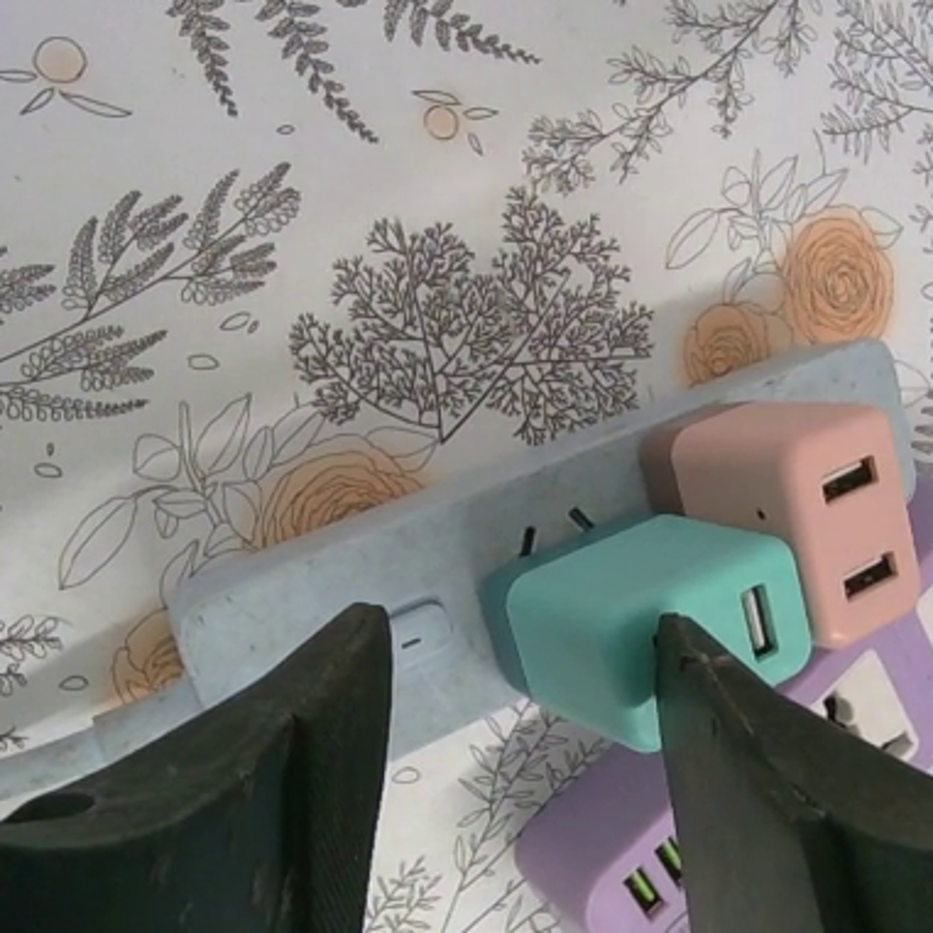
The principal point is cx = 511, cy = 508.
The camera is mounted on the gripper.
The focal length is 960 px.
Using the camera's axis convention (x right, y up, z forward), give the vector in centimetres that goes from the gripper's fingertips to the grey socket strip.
[-3.9, 0.6, 2.2]
